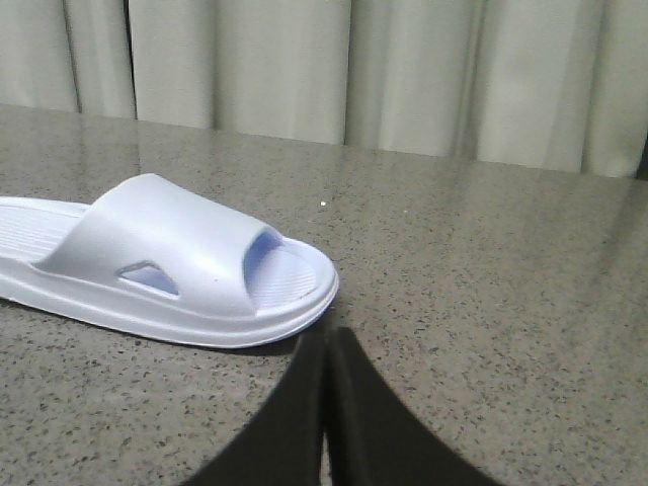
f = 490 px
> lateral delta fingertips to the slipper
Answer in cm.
8.1 centimeters left
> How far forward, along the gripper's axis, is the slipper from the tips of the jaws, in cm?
12.3 centimeters
